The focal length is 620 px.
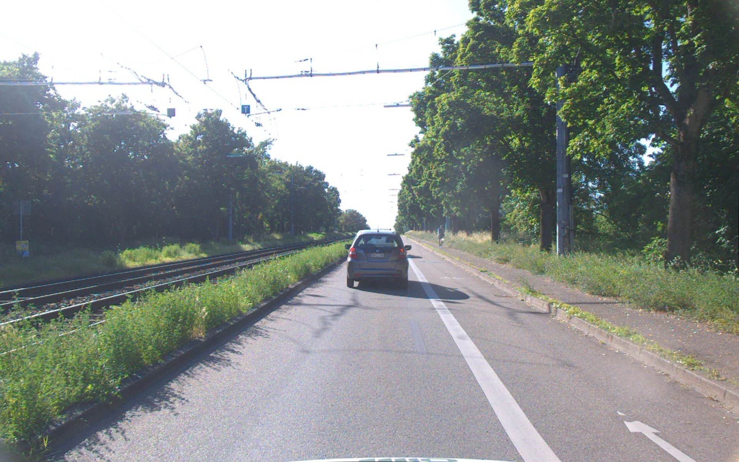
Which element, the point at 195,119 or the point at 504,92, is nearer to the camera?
the point at 504,92

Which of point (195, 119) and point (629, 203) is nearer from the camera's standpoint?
point (629, 203)

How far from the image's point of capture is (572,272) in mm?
17033

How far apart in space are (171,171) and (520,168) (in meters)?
37.9

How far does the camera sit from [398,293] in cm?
1524

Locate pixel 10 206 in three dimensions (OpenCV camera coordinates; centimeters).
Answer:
(-2261, -125, 3851)

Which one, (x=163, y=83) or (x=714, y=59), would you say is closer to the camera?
(x=714, y=59)

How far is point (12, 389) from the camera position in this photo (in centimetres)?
425

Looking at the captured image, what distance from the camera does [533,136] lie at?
81.3 feet

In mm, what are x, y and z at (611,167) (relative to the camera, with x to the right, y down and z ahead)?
(13575, -3282, 35816)

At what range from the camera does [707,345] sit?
7.74m

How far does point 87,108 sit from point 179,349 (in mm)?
53854

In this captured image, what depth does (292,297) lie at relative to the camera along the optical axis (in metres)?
14.2

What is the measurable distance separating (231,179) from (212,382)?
61401mm

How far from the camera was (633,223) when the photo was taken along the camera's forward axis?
30225mm

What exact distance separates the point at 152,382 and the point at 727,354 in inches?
247

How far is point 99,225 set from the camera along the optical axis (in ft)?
170

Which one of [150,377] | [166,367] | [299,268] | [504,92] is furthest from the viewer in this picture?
[504,92]

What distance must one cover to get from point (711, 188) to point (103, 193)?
43.6 m

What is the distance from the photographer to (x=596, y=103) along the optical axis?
15.8 meters

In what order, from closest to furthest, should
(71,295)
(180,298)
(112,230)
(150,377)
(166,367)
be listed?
(150,377), (166,367), (180,298), (71,295), (112,230)

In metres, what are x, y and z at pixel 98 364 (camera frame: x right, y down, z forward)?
(-2.47, 1.17, 5.55)

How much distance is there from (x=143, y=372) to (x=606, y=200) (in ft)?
112
